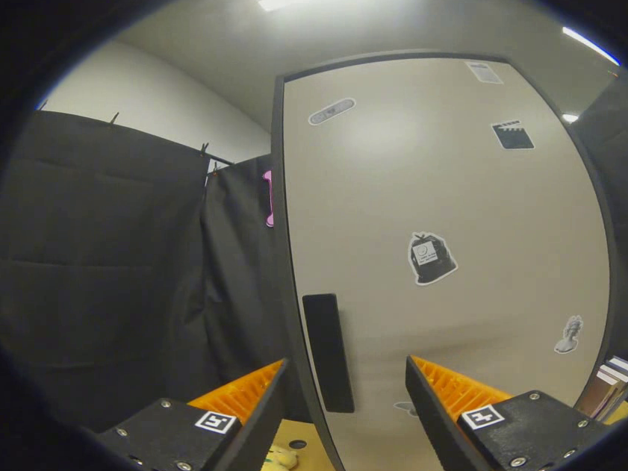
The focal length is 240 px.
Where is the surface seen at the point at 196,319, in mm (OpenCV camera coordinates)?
(-499, 372, 868)

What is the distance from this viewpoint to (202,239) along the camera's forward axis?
106.3 cm

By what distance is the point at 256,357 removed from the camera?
888 millimetres

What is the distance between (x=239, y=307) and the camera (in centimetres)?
94.0

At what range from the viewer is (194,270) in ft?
3.159

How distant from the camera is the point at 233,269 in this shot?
3.278ft

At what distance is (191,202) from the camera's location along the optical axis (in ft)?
3.432

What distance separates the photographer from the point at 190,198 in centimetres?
104.9

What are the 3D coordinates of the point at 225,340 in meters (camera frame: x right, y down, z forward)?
(-0.399, 0.495, 0.913)

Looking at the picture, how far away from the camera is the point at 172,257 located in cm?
88.8

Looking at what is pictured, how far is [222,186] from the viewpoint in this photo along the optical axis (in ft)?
3.872
